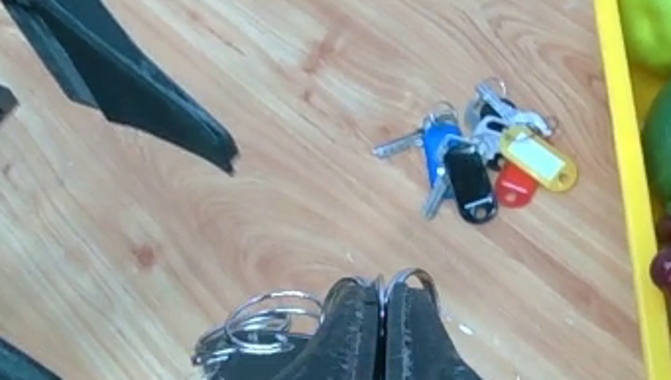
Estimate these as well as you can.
Operator: Which sits in front relative to the camera, the surface at column 325, row 375 or the surface at column 280, row 158?
[A] the surface at column 280, row 158
[B] the surface at column 325, row 375
Robot: B
Operator: Camera-to-surface at column 429, row 28 range?
[A] 541 millimetres
[B] 1020 millimetres
Robot: A
Operator: In terms of depth, which comes first from the camera: the surface at column 575, row 298 or the surface at column 439, row 40?
[A] the surface at column 439, row 40
[B] the surface at column 575, row 298
Robot: B
